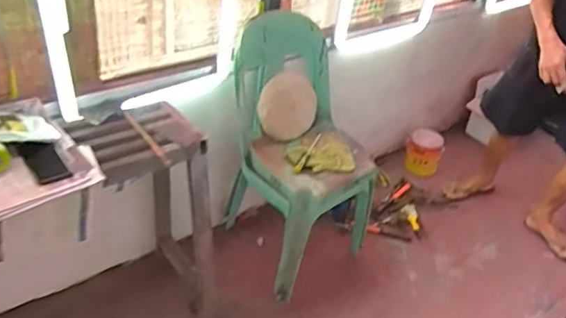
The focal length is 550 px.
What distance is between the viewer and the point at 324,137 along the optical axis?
1.929 m

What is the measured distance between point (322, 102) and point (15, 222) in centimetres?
109.9

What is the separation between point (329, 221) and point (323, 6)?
87.6cm

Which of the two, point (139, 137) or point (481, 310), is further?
point (481, 310)

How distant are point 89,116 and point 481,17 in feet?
6.365

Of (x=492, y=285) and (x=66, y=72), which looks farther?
(x=492, y=285)

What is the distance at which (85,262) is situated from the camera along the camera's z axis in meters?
1.913

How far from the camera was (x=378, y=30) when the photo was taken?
2.204 meters

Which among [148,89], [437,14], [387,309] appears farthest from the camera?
[437,14]

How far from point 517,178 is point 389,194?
0.590 meters

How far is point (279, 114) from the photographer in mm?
1860

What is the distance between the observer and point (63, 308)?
193.0 centimetres

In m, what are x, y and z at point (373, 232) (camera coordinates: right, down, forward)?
(0.377, 0.307, 2.253)

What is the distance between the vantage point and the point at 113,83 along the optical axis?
1.662 m

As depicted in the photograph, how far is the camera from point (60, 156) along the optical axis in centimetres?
139.3

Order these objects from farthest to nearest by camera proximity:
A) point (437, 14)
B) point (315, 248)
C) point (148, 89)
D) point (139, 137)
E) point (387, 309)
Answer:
point (437, 14) → point (315, 248) → point (387, 309) → point (148, 89) → point (139, 137)

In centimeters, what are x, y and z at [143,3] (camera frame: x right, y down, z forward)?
(-39.5, -44.4, 158.5)

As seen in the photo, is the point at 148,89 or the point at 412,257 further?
the point at 412,257

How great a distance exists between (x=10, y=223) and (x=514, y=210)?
2.011 meters

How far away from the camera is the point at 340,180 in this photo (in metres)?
1.758

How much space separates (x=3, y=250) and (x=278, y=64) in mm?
1001

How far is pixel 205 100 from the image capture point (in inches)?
70.18

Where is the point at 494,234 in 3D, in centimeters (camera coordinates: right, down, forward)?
(90.6, 32.3, 229.1)
